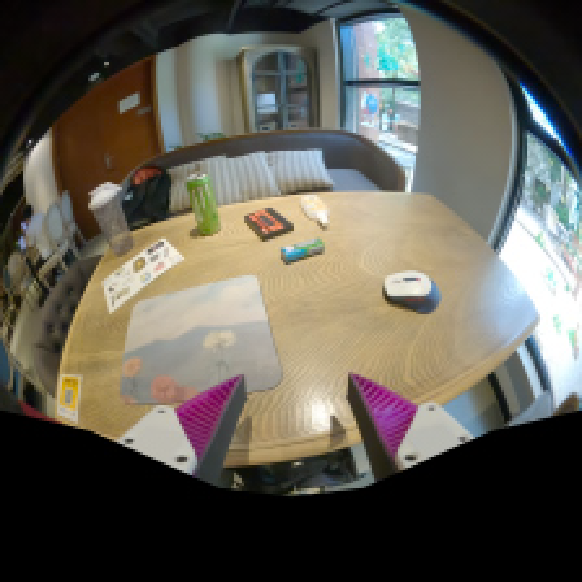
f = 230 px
Find a printed sheet and give the pixel. Answer: [141, 271]
quick q: the wooden counter near [313, 300] under 700 mm from the cam? Answer: Yes.
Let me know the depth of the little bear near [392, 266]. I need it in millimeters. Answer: No little bear in this image.
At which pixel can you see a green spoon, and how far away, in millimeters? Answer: Not visible.
How far does the sofa near [263, 144] lie from the point of view of this shot? I need it in millimeters. Answer: Roughly 1271 mm.
